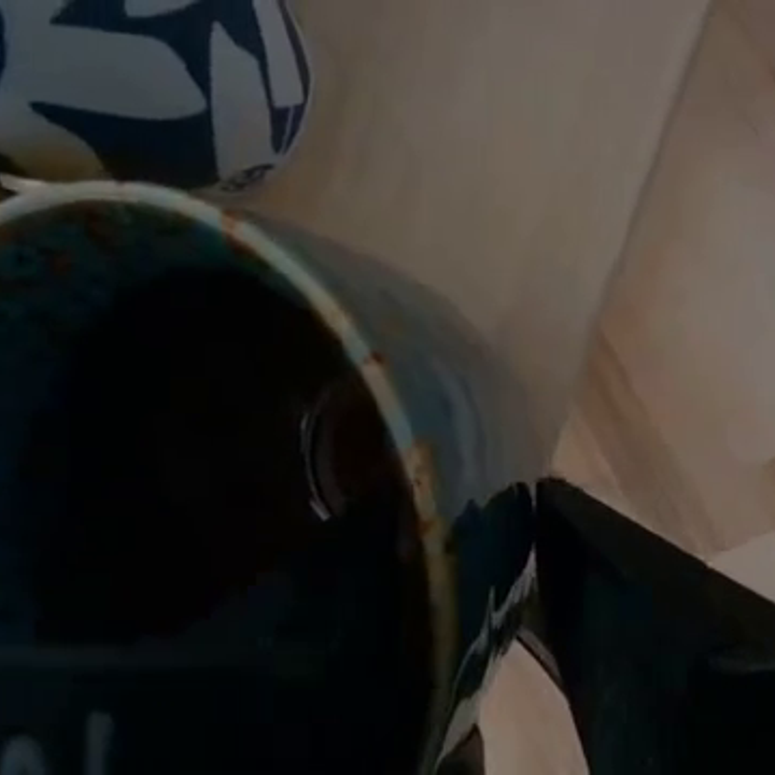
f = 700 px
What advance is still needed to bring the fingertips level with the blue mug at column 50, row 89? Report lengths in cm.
~4.0 centimetres
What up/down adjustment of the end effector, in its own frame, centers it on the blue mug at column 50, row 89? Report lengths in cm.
6.4 centimetres up
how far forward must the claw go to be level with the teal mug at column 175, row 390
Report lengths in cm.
~4.8 centimetres
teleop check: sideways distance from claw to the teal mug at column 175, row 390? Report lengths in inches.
2.5 inches to the left
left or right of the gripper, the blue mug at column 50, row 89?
left
